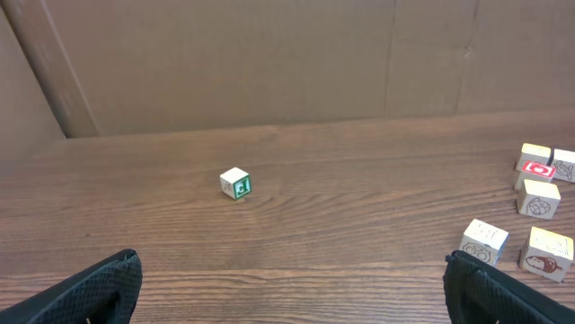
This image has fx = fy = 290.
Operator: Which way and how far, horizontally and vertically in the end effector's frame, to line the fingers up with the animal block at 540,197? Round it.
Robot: Right by 11 inches, down by 4 inches.
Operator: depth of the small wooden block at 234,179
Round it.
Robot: ~15 inches.
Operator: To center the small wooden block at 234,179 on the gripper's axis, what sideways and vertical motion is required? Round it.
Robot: Left by 3 inches, down by 5 inches.
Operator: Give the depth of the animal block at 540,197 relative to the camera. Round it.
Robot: ~12 inches.
